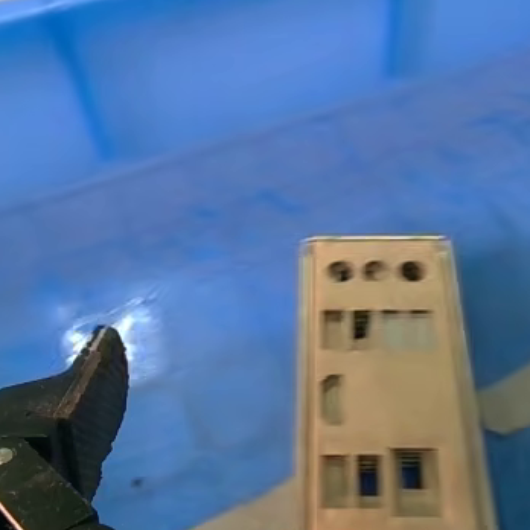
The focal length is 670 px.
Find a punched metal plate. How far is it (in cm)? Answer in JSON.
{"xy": [393, 443], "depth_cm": 19.2}
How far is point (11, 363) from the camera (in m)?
0.238
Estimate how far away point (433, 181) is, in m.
0.285
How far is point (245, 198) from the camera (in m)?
0.282
